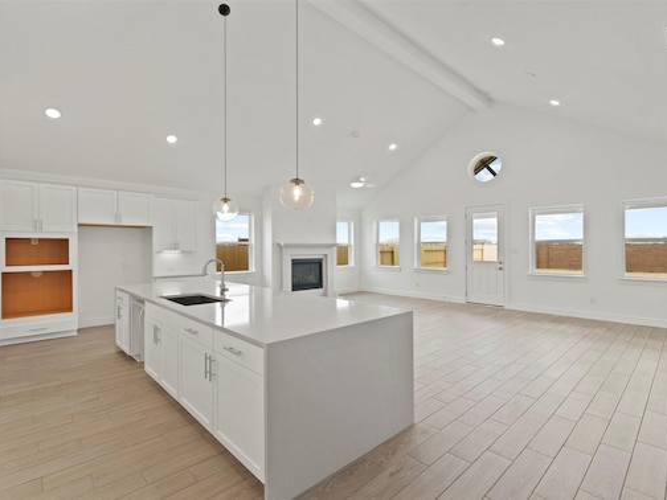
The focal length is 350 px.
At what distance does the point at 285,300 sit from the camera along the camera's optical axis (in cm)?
315

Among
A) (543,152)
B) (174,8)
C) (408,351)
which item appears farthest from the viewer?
(543,152)

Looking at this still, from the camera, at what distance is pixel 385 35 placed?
4.57 m

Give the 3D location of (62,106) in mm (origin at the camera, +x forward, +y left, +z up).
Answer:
(4412, 3346, 1775)

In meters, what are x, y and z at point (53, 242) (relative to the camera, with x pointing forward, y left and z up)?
(5.53, 4.33, 0.11)

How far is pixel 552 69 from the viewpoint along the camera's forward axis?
400 cm

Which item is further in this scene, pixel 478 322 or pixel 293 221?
pixel 293 221

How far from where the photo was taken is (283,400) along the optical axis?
1813 millimetres

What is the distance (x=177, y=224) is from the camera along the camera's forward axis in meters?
6.50

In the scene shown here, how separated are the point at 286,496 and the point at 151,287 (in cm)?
312

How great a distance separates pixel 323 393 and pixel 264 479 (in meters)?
0.51

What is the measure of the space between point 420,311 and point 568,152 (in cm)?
392

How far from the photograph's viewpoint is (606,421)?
2.64 meters

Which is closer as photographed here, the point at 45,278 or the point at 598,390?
the point at 598,390

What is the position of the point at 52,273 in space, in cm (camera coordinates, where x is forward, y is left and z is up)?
(552, 435, -36)

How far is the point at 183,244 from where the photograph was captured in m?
6.56

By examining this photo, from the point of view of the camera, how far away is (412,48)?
496 cm

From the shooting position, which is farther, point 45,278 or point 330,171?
point 330,171

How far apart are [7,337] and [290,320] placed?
4.93 metres

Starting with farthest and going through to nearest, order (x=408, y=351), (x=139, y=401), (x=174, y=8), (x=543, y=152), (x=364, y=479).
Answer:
(x=543, y=152) → (x=174, y=8) → (x=139, y=401) → (x=408, y=351) → (x=364, y=479)

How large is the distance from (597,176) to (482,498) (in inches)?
241

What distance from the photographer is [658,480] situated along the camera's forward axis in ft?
6.49

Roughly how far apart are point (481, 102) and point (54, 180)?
24.7ft
